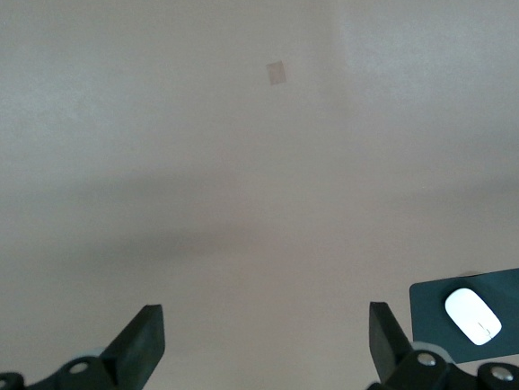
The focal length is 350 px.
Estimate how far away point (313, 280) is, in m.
0.557
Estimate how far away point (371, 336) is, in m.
0.145
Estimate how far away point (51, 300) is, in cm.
54.1
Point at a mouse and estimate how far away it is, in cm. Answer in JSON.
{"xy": [470, 313], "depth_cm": 56.0}
